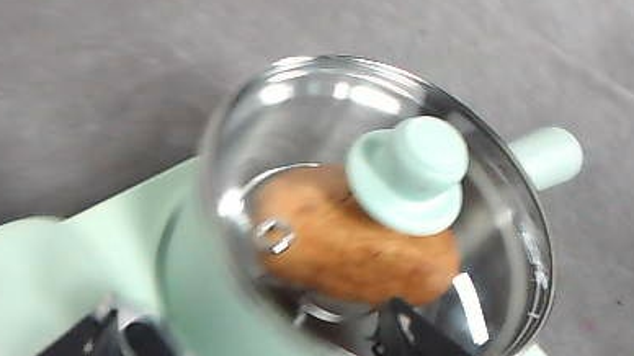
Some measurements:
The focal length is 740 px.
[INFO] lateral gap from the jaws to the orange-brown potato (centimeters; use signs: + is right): 4
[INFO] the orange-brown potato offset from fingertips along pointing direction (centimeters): 15
